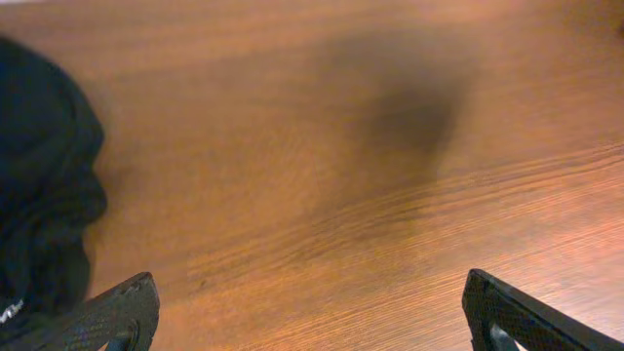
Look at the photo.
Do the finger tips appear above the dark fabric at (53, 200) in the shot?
No.
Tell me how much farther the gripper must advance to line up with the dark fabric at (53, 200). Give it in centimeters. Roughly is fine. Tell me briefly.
I'd say 17 centimetres.
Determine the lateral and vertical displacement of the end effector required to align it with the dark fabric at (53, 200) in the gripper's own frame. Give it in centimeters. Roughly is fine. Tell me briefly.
Go 23 centimetres to the left and 7 centimetres down.
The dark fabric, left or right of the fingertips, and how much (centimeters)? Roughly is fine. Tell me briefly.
My estimate is 23 centimetres to the left.
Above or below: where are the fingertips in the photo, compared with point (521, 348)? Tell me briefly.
The fingertips appear above point (521, 348) in the photo.
